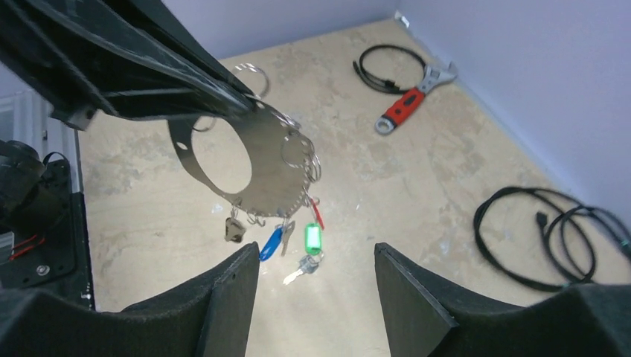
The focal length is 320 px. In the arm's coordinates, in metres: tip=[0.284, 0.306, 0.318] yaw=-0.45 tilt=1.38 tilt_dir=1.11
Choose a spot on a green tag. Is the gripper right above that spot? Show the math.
Green tag: at (312, 230)
Spot straight below the gripper: (306, 334)
Offset right in the picture: about 0.005 m
Offset up in the picture: about 0.139 m
Picture right, in the arm's axes = (cos(yaw), sin(yaw)) = (cos(-0.45), sin(-0.45)) = (0.900, -0.435)
Picture up, in the arm's axes = (-sin(yaw), cos(yaw)) = (0.435, 0.900)
Move = offset right * picture right + offset up * picture up = 0.005 * (0.900, -0.435) + 0.139 * (0.435, 0.900) = (0.065, 0.123) m
New position = tip + move = (0.284, 0.306) + (0.065, 0.123) = (0.349, 0.429) m
Distance to move = sqrt(0.065^2 + 0.123^2) = 0.139 m
Lined up (within 0.02 m)? 0.139 >= 0.02, so no
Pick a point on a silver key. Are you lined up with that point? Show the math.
Silver key: at (309, 262)
Spot straight below the gripper: (306, 334)
Offset right in the picture: about 0.003 m
Offset up in the picture: about 0.093 m
Picture right, in the arm's axes = (cos(yaw), sin(yaw)) = (cos(-0.45), sin(-0.45)) = (0.900, -0.435)
Picture up, in the arm's axes = (-sin(yaw), cos(yaw)) = (0.435, 0.900)
Move = offset right * picture right + offset up * picture up = 0.003 * (0.900, -0.435) + 0.093 * (0.435, 0.900) = (0.043, 0.082) m
New position = tip + move = (0.284, 0.306) + (0.043, 0.082) = (0.327, 0.388) m
Distance to move = sqrt(0.043^2 + 0.082^2) = 0.093 m
Lined up (within 0.02 m)? 0.093 >= 0.02, so no
